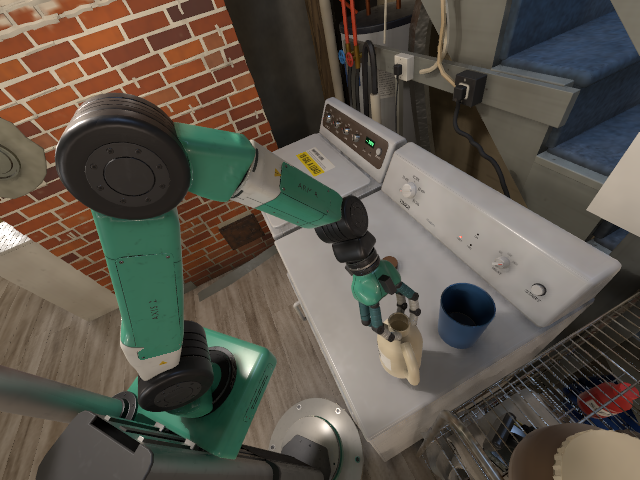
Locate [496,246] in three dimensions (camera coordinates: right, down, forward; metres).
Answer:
(0.489, 0.018, 0.743)

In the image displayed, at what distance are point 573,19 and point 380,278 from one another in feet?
3.447

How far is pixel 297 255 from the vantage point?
102.1 centimetres

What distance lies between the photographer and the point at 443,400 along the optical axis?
0.704 meters

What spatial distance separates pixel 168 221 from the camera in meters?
0.288

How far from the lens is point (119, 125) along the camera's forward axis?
0.214m

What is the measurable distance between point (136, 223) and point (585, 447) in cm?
60.5

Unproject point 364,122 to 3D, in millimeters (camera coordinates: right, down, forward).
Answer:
(207, -547, 1248)

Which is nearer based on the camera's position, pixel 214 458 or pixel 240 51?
pixel 214 458

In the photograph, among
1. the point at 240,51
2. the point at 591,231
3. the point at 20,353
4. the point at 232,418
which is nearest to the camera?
the point at 232,418

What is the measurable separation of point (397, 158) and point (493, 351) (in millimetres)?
716

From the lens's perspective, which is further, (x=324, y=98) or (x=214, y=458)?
(x=324, y=98)

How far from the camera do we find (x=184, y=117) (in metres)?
1.469

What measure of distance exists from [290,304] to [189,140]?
1.786 meters

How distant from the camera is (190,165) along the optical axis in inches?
10.60

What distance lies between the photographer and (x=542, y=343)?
831mm

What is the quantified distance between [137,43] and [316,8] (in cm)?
125.6

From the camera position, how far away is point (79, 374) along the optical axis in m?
1.950

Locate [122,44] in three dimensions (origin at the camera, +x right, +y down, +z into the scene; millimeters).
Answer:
(-885, -876, 1201)

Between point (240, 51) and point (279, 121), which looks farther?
point (279, 121)

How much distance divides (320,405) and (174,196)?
1.509 meters

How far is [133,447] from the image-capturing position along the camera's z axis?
0.536m

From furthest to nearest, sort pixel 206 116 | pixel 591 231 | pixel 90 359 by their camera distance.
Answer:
pixel 90 359 > pixel 206 116 > pixel 591 231
